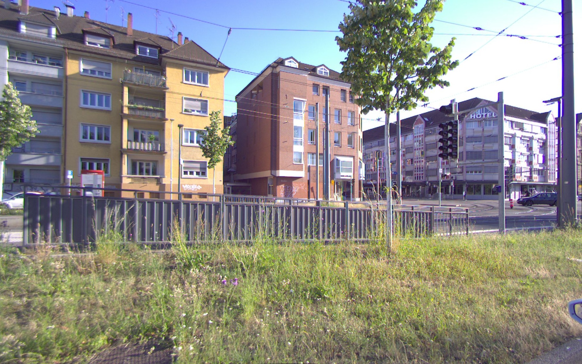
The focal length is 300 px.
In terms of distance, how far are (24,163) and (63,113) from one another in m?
5.86

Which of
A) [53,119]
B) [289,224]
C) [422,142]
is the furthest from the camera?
[422,142]

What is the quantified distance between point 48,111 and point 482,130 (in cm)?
7083

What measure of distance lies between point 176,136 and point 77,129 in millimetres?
9490

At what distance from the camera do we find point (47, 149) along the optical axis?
30.0 m

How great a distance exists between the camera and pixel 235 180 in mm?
51767

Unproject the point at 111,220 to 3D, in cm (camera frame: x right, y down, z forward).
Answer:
(-284, 54, 467)

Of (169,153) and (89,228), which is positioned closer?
(89,228)

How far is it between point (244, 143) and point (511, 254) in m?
43.9

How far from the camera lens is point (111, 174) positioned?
31.3 meters

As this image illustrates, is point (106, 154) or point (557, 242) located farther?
point (106, 154)

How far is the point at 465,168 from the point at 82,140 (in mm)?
71457

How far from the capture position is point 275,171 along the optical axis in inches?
1525

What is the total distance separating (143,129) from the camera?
33.0m

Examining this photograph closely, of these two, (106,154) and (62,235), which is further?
(106,154)

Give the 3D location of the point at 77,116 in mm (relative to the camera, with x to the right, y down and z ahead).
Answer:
(-21695, -6514, 30066)

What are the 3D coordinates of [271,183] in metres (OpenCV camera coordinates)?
(-3.44, -0.03, 46.47)

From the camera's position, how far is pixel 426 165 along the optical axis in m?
71.5

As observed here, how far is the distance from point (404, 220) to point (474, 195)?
213 feet

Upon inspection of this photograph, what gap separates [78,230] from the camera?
14.9 feet

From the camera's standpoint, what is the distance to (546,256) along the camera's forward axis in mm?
6167

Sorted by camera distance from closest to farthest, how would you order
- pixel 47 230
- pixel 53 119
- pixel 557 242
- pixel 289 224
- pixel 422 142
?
1. pixel 47 230
2. pixel 289 224
3. pixel 557 242
4. pixel 53 119
5. pixel 422 142

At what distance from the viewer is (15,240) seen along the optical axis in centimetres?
493
